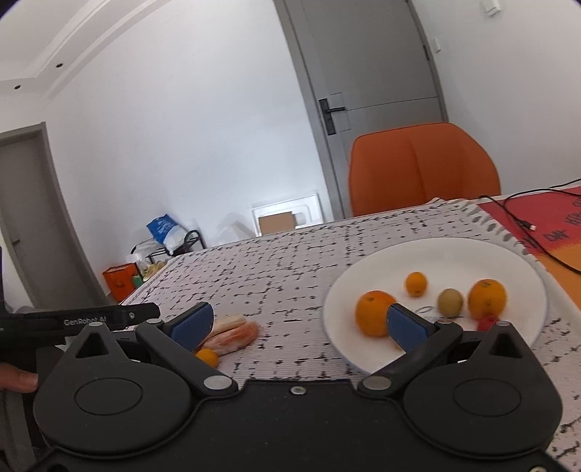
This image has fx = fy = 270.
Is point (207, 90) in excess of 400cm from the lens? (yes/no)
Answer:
No
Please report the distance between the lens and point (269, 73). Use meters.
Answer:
1.505m
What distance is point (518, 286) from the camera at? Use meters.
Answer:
0.185m
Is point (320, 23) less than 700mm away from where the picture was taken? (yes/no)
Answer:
No
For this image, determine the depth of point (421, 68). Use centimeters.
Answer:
133.7cm
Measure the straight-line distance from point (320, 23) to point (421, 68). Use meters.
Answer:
0.705m
